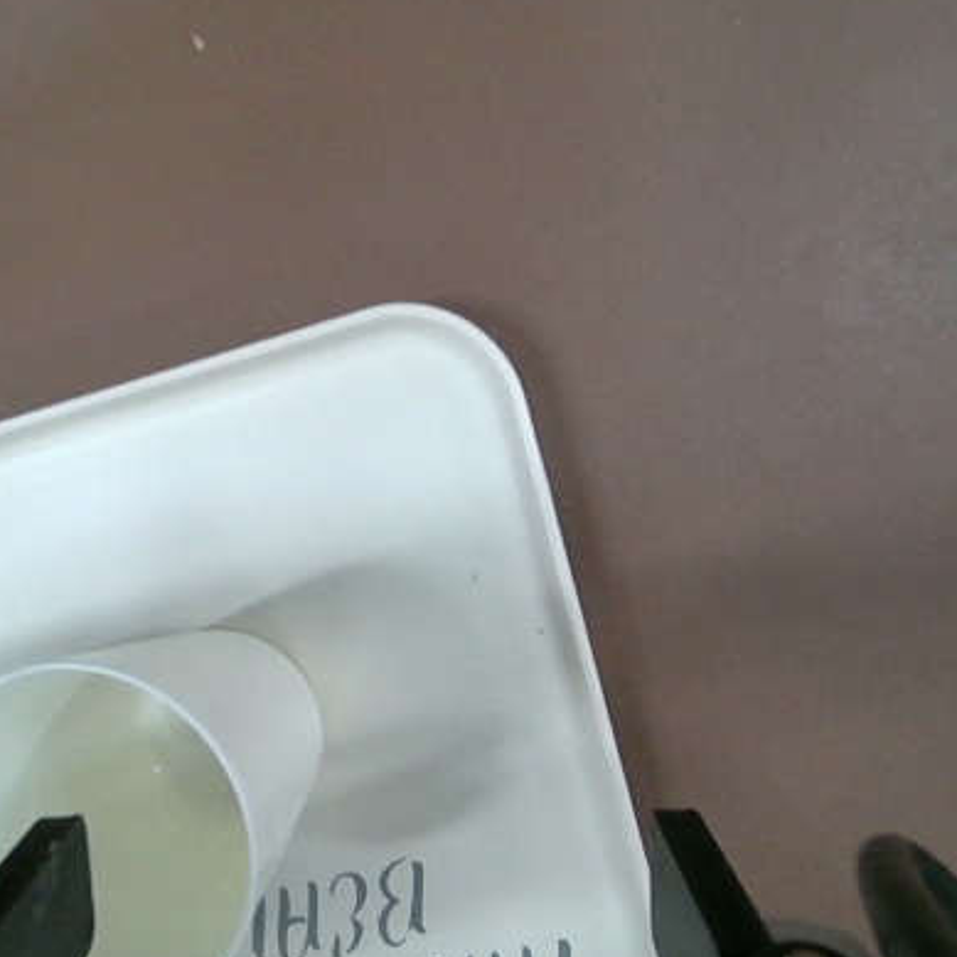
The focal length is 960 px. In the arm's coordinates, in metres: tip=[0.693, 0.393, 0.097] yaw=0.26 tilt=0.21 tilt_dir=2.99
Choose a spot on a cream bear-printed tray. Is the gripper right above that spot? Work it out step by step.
Cream bear-printed tray: pixel (323, 490)
Where the gripper would land: (458, 689)
Offset right in the image ~ -0.036 m
Offset up in the image ~ 0.054 m
Image right, in the arm's axes = (cos(yaw), sin(yaw)) = (cos(0.26), sin(0.26)) = (0.966, 0.257)
Image up, in the arm's axes = (-sin(yaw), cos(yaw)) = (-0.257, 0.966)
Move = offset right * image right + offset up * image up = -0.036 * (0.966, 0.257) + 0.054 * (-0.257, 0.966) = (-0.049, 0.043) m
Goal = tip + move = (0.693, 0.393) + (-0.049, 0.043) = (0.644, 0.436) m
Length of the move = sqrt((-0.049)**2 + 0.043**2) = 0.065 m
Lined up (within 0.02 m)? 0.065 >= 0.02, so no
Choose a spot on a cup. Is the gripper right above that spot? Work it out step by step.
Cup: pixel (232, 773)
Where the gripper would land: (458, 689)
Offset right in the image ~ -0.034 m
Offset up in the image ~ 0.000 m
Image right, in the arm's axes = (cos(yaw), sin(yaw)) = (cos(0.26), sin(0.26)) = (0.966, 0.257)
Image up, in the arm's axes = (-sin(yaw), cos(yaw)) = (-0.257, 0.966)
Move = offset right * image right + offset up * image up = -0.034 * (0.966, 0.257) + 0.000 * (-0.257, 0.966) = (-0.033, -0.009) m
Goal = tip + move = (0.693, 0.393) + (-0.033, -0.009) = (0.660, 0.384) m
Length of the move = sqrt((-0.033)**2 + (-0.009)**2) = 0.034 m
Lined up (within 0.02 m)? 0.034 >= 0.02, so no
